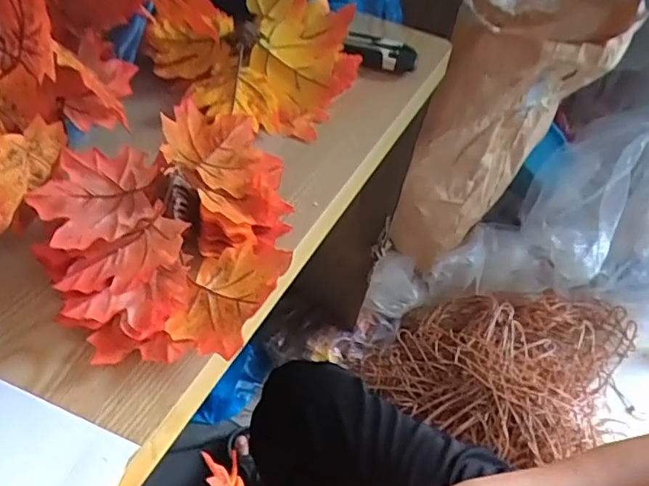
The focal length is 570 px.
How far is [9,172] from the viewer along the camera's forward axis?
0.361m

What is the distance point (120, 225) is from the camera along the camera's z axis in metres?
0.376

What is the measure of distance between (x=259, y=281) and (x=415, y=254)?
91.7 cm

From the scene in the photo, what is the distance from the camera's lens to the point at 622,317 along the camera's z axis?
1207mm

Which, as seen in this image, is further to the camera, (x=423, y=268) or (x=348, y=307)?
(x=423, y=268)

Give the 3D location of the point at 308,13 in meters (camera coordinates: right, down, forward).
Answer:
(-0.016, -0.242, 0.599)

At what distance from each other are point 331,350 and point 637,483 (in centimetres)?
86.4

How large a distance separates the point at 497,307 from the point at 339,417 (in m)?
0.692

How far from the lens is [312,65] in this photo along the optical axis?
551 mm

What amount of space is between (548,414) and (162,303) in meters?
0.876

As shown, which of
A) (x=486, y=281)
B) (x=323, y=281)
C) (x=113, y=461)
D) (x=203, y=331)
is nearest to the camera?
(x=113, y=461)

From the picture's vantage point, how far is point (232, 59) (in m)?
0.542

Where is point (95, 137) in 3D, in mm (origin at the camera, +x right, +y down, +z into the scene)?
(-180, -83, 448)

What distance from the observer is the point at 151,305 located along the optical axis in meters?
0.359

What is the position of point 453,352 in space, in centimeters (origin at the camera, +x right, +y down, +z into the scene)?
(24.5, 20.9, 108.0)

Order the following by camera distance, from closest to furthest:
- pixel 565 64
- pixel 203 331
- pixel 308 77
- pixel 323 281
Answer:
pixel 203 331 → pixel 308 77 → pixel 565 64 → pixel 323 281

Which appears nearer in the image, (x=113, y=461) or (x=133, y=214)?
(x=113, y=461)

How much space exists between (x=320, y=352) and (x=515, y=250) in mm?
489

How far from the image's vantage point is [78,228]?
376 millimetres

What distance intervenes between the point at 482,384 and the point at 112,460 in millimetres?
858

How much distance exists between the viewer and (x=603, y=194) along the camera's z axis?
1134 millimetres

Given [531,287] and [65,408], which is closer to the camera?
[65,408]

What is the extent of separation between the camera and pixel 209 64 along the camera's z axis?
0.552 metres
